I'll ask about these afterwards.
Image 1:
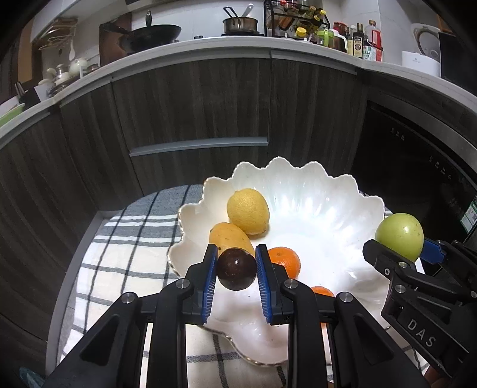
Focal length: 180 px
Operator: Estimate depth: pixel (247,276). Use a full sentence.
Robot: From the lens, pixel (247,276) is about 4.1 inches away.
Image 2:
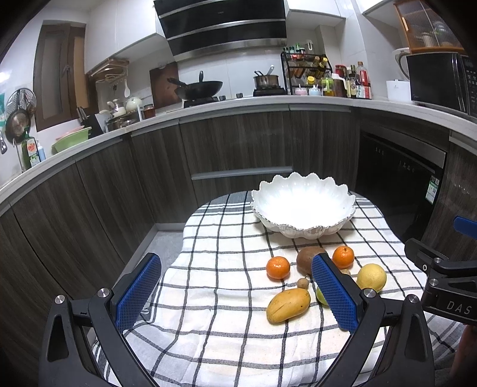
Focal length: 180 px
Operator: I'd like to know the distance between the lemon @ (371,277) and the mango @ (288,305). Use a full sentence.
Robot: The vector from the lemon @ (371,277) to the mango @ (288,305) has a length of 6.0 inches.
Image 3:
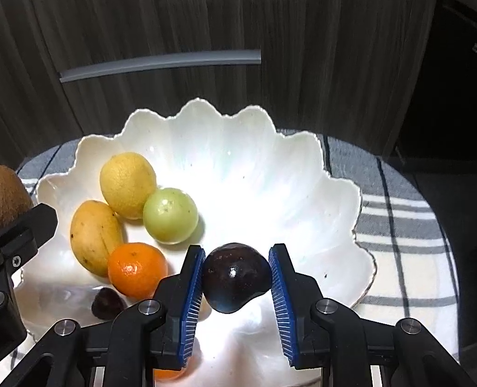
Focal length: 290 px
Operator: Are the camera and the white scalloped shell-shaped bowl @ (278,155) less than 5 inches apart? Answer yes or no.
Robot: no
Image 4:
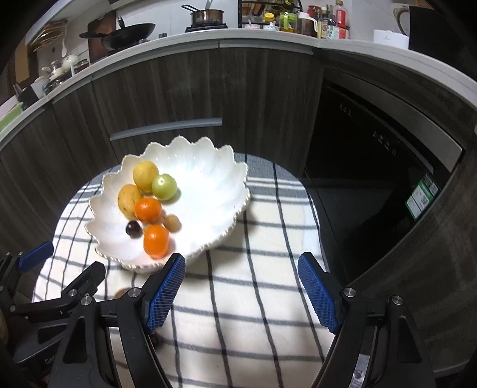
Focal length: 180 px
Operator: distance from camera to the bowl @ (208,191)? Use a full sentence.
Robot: The z-distance from the camera to the bowl @ (208,191) is 13.4 inches.
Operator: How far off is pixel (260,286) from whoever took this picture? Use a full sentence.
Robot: The distance from the camera to pixel (260,286) is 9.1 inches.
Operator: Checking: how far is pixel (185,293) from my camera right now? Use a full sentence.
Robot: The estimated depth of pixel (185,293) from the camera is 8.8 inches.
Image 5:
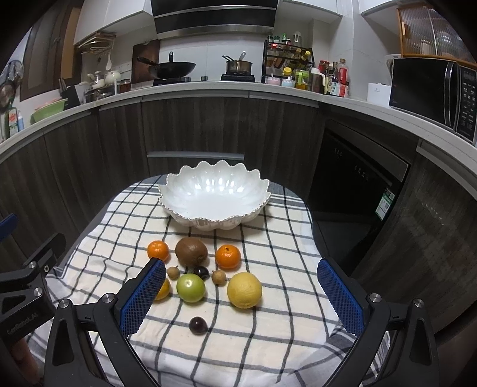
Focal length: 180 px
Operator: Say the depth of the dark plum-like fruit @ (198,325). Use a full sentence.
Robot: The camera sees the dark plum-like fruit @ (198,325) at a depth of 8.6 inches.
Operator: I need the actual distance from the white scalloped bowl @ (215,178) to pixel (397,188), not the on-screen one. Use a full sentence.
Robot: Taking depth into account, the white scalloped bowl @ (215,178) and pixel (397,188) are 20.8 inches apart.
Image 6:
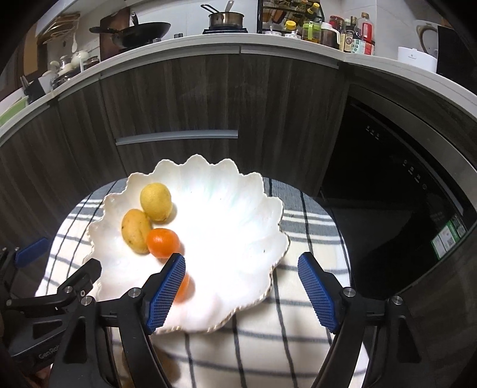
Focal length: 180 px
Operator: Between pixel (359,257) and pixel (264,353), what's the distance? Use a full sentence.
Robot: The direct distance between pixel (359,257) and pixel (264,353) works out to 19.4 inches.
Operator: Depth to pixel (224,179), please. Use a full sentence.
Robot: The estimated depth of pixel (224,179) from the camera is 12.3 inches.
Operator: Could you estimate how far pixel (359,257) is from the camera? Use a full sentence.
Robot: Along the camera's viewing axis, pixel (359,257) is 19.6 inches out.
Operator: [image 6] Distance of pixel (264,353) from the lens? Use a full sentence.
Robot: Seen from the camera, pixel (264,353) lies at a depth of 6.5 inches.
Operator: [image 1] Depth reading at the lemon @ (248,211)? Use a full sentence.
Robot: The lemon @ (248,211) sits 8.9 inches from the camera.
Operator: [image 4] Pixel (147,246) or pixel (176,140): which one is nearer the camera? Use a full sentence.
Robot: Of the two, pixel (147,246) and pixel (176,140), the one nearest the camera is pixel (147,246).
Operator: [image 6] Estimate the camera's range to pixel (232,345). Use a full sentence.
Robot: The camera depth at pixel (232,345) is 6.8 inches.
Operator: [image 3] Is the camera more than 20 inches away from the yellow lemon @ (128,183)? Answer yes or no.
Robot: no
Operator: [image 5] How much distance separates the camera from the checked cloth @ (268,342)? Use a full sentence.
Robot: The range from the camera to the checked cloth @ (268,342) is 8.5 inches.
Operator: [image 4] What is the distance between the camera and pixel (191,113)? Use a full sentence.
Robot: In camera coordinates, pixel (191,113) has a depth of 27.2 inches.
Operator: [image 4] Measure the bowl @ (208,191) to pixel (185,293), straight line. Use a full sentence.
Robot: The direct distance between the bowl @ (208,191) and pixel (185,293) works out to 7.4 inches.
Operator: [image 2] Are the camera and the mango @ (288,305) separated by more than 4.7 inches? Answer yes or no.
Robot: yes
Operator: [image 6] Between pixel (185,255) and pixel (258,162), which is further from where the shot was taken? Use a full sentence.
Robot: Seen from the camera, of pixel (258,162) and pixel (185,255) the further one is pixel (258,162).
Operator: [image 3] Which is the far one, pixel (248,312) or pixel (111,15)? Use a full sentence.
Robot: Ranking pixel (248,312) and pixel (111,15) by depth, the farther comes out as pixel (111,15).
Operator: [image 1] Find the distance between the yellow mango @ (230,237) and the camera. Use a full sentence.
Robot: The camera is separated from the yellow mango @ (230,237) by 8.2 inches.
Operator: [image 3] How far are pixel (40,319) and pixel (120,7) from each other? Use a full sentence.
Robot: The straight-line distance between pixel (40,319) and pixel (120,7) is 25.8 inches.
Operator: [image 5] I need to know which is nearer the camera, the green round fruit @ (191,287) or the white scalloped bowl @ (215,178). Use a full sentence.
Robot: Comparing the green round fruit @ (191,287) with the white scalloped bowl @ (215,178), the nearer to the camera is the green round fruit.
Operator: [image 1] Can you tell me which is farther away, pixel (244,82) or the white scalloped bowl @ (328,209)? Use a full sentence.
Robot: Between pixel (244,82) and the white scalloped bowl @ (328,209), the one lying at greater depth is pixel (244,82).
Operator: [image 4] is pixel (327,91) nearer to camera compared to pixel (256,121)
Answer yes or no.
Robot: yes
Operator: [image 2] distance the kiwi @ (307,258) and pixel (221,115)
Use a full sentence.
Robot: The distance from the kiwi @ (307,258) to pixel (221,115) is 32.1 inches.
